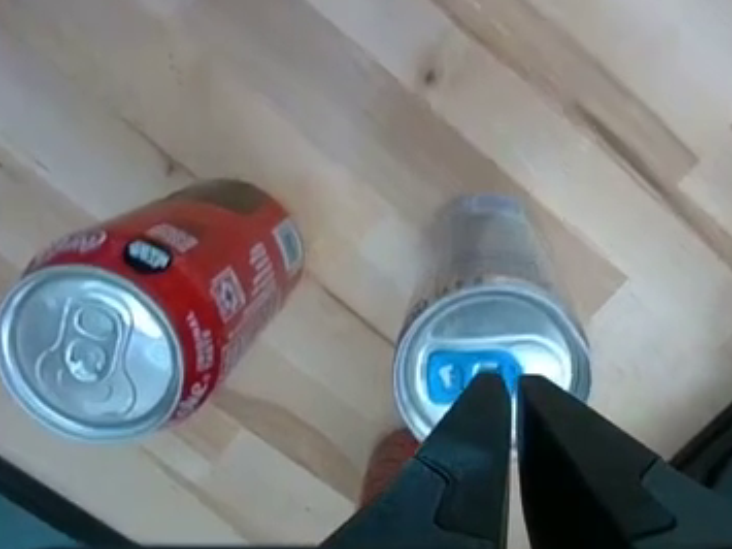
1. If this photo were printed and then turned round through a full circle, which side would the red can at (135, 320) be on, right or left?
Left
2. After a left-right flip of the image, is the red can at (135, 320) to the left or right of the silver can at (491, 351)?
Right
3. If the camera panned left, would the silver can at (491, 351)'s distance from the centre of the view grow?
Yes
